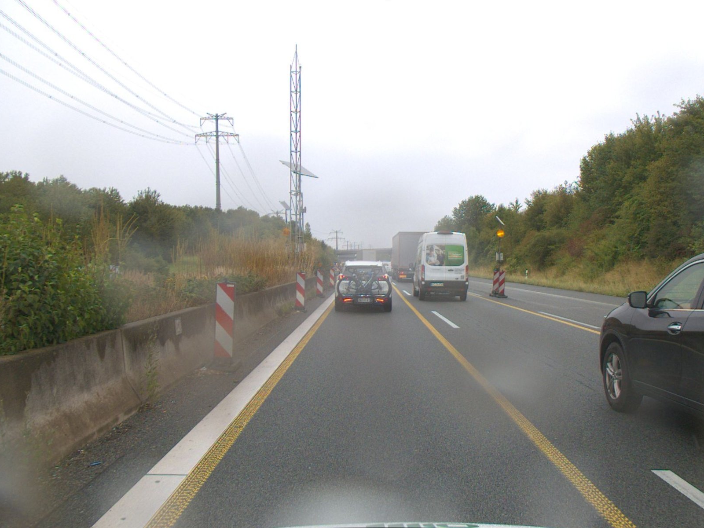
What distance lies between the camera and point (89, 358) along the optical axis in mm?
6495

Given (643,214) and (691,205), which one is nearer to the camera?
(691,205)

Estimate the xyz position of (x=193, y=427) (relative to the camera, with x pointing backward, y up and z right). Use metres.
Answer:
(-6.71, -1.45, -1.48)

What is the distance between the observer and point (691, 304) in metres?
6.12

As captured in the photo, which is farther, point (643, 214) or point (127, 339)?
point (643, 214)

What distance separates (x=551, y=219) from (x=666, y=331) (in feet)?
242

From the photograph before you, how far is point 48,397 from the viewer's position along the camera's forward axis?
564cm

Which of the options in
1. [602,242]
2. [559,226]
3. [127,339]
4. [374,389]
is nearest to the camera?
[127,339]

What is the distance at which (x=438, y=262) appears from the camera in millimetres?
28750

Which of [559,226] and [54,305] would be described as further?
[559,226]

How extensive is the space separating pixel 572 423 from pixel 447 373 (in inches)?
129

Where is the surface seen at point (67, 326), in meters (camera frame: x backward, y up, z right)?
(-6.09, -0.50, -2.38)

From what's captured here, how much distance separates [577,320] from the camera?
63.4ft

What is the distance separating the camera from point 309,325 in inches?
685

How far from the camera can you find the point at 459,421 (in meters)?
6.88

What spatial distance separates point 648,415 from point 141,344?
17.6 feet

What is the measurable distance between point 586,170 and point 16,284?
70.0 meters

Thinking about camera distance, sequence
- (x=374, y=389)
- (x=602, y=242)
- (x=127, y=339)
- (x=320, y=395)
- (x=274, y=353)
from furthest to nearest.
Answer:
(x=602, y=242), (x=274, y=353), (x=374, y=389), (x=320, y=395), (x=127, y=339)

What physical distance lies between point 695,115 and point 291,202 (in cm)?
2769

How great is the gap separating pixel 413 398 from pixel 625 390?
2.31 meters

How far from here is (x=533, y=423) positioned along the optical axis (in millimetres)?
6896

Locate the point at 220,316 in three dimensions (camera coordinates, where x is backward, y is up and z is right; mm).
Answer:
(-10173, -706, -1857)

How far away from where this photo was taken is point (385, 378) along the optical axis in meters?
9.52
